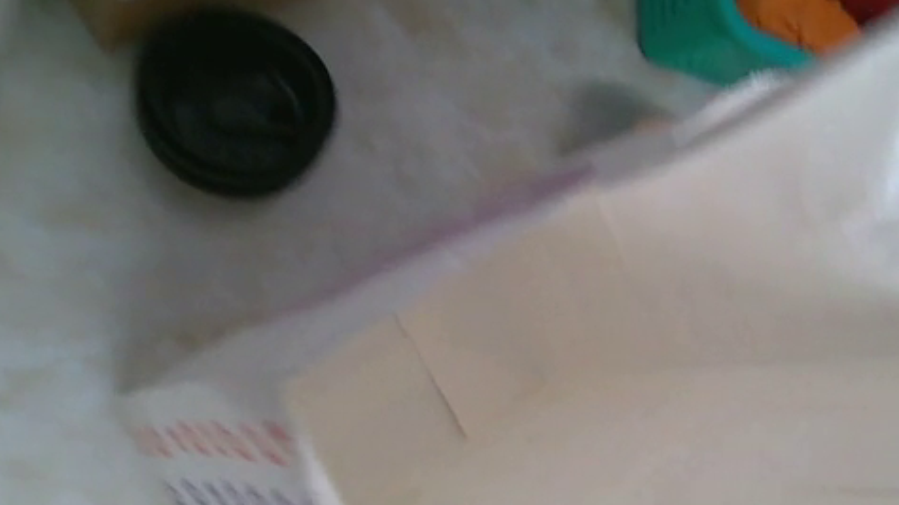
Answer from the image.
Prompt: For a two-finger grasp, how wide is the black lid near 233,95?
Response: 3.5 inches

